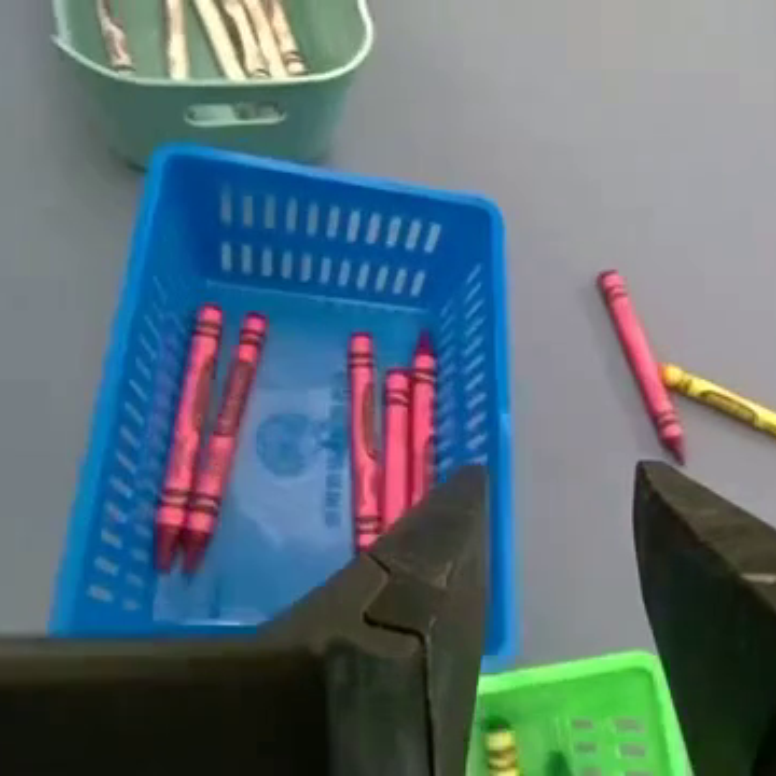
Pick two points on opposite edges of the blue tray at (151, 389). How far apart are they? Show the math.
Real size ≈ 11.0 cm
Edge pixels: (103, 387), (509, 422)
Size in pixels = √((509 − 103)² + (422 − 387)²) = 408 px
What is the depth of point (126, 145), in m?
0.253
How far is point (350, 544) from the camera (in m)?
0.236
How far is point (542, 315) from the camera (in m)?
0.300
